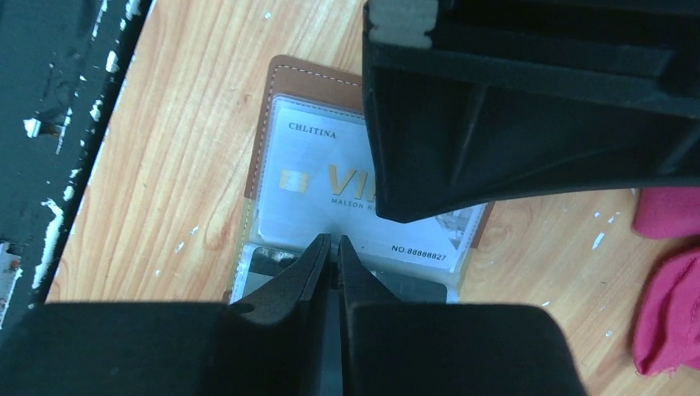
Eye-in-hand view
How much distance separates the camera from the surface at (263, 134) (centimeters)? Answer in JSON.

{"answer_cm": 14.2}

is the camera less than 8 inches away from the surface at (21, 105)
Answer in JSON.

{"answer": true}

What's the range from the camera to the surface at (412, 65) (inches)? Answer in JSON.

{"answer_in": 2.5}

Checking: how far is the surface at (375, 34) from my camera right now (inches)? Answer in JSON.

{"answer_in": 2.4}

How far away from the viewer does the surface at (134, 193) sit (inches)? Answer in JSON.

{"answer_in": 5.8}

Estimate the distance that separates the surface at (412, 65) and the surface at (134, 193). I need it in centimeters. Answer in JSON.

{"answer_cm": 13.2}

